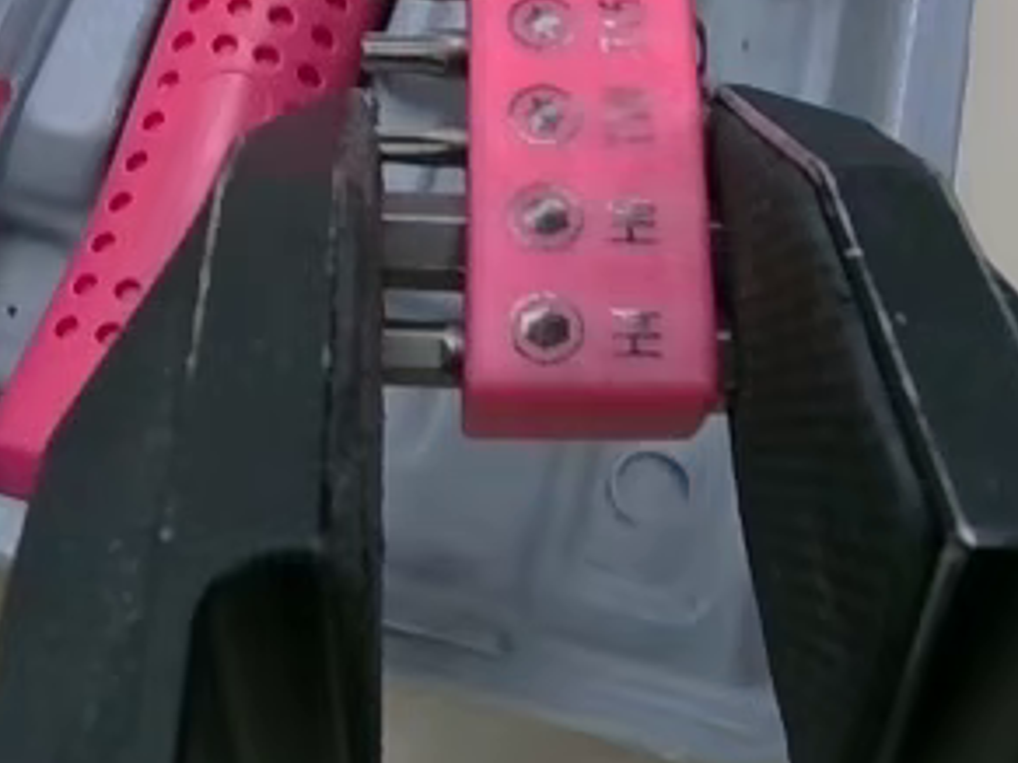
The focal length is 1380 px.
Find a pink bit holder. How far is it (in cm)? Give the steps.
Position in the image: (571, 141)
Opposite edges: (467, 126), (701, 126)
Apparent size = 701 − 467 = 234 px
True size ≈ 1.6 cm
Depth = focal length × true size / apparent size = 1380 × 1.6 / 234 = 9.4 cm
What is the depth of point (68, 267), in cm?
12.9
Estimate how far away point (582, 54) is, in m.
0.099
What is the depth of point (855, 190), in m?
0.076
